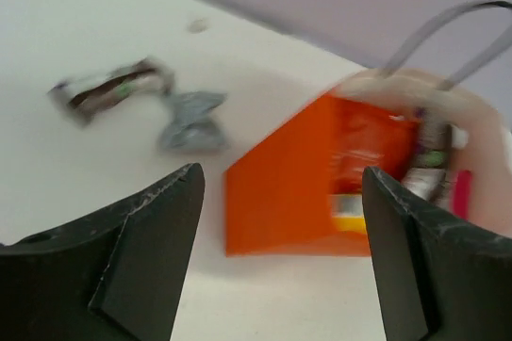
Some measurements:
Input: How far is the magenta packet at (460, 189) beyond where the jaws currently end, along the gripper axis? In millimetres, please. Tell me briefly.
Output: Something like 106 millimetres.
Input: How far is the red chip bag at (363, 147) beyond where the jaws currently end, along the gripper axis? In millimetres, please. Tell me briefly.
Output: Something like 119 millimetres.
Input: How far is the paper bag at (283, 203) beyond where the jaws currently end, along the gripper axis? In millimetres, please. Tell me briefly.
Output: Something like 79 millimetres.
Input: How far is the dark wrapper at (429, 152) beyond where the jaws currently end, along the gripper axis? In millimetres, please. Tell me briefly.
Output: Something like 122 millimetres.
